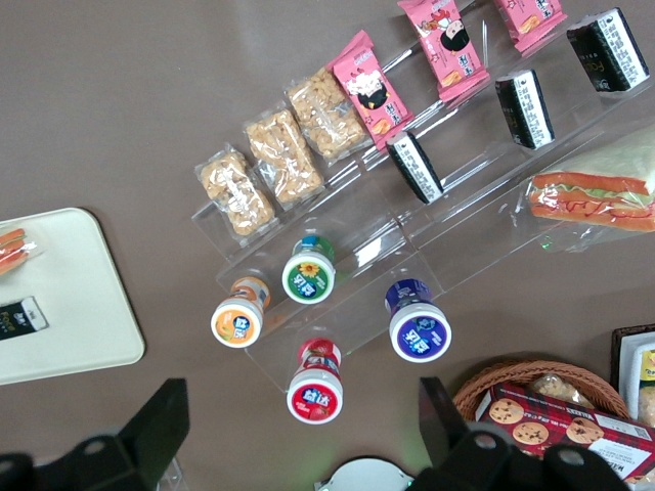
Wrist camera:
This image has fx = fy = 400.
Depth reading at the surface at x=440, y=363? I need it in metres. Leave out the unit. 0.63
Depth reading at the surface at x=78, y=304? I need it in metres. Leave out the unit. 0.62
Depth reading at the surface at x=330, y=364? I need it in metres. Leave out the unit. 0.42
Depth reading at the surface at x=308, y=391? I need it in metres. Leave out the unit. 0.39
Depth reading at the surface at x=274, y=183? I need it in metres. Leave out the unit. 0.51
